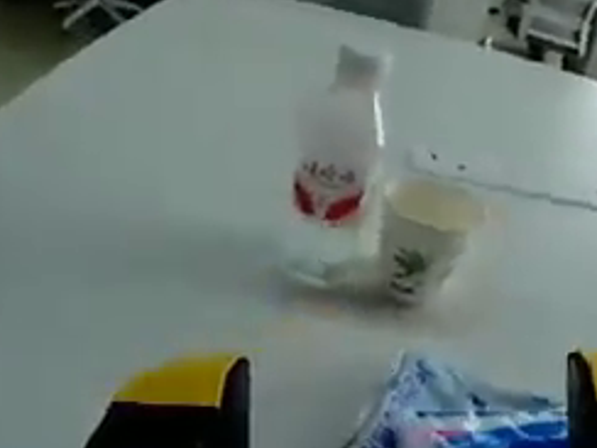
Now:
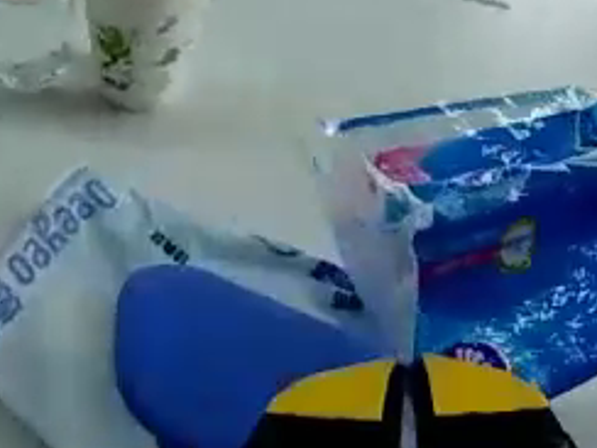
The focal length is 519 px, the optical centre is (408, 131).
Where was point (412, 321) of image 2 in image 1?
out of view
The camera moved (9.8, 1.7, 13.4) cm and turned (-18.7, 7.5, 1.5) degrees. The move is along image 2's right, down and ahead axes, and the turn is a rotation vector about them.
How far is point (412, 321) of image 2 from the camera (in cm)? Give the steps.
Same point in image 1: out of view, so can't triangulate
Estimated depth ≈ 11.9 cm
